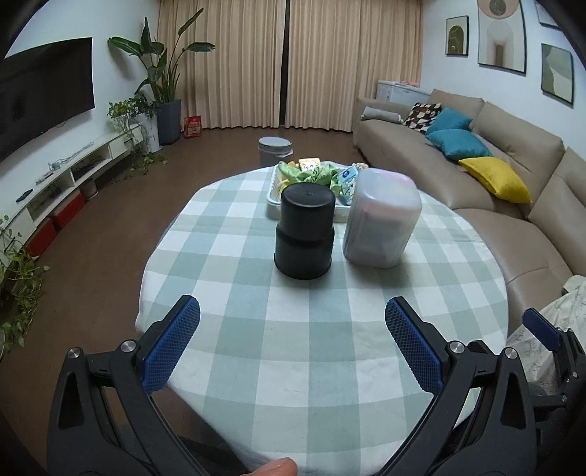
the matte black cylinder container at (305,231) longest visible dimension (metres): 0.133
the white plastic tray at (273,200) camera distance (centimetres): 43.9
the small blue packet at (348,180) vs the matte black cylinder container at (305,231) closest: matte black cylinder container
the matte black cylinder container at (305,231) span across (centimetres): 7.6
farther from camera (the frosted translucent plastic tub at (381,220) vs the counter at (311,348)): frosted translucent plastic tub
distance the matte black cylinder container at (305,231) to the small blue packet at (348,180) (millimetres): 239
